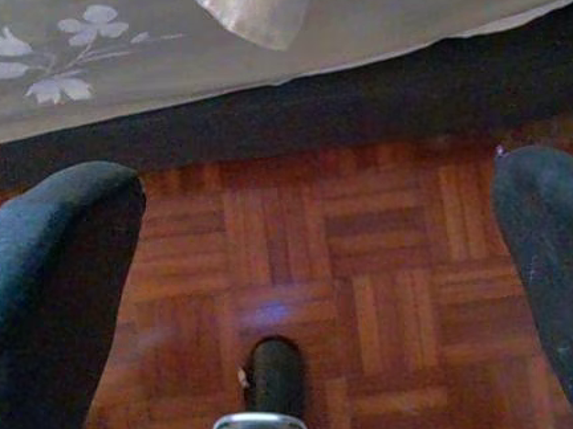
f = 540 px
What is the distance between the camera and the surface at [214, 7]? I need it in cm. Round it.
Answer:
27
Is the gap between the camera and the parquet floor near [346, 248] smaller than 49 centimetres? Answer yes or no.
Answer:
No.
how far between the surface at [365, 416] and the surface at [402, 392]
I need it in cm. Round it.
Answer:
6
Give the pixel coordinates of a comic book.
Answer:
Comic book not found.
